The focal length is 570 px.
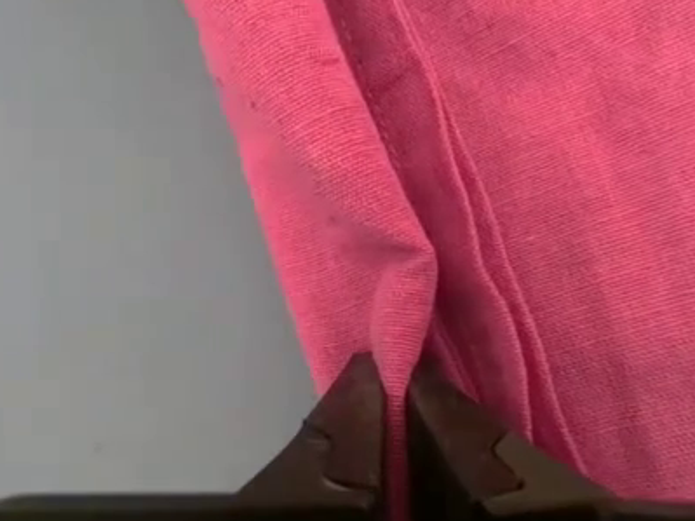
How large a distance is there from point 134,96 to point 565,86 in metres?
0.10

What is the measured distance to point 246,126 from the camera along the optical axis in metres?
0.12

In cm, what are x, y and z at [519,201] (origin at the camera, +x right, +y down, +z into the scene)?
(3.4, -1.2, 11.3)

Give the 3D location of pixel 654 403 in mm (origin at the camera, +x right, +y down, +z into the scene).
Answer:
(56, 26, 103)

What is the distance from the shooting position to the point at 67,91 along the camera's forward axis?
0.15 meters

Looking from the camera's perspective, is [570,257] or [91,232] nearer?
[570,257]

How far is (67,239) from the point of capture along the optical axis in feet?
0.50

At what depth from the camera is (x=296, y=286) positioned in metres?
0.11

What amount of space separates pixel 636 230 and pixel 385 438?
0.07 metres

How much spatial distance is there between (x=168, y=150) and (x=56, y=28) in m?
0.05

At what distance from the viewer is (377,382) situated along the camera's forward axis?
9.1 cm

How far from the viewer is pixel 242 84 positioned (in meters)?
0.11

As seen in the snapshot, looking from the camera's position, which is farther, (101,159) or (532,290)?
(101,159)

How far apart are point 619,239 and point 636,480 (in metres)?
0.04

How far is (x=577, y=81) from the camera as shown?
0.367 ft

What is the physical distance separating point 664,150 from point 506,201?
0.03m

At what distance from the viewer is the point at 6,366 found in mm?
161

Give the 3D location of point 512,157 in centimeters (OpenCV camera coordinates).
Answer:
(3.3, -2.0, 11.4)

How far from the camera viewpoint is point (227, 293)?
0.438 ft

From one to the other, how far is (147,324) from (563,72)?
0.364ft

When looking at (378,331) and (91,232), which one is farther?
(91,232)
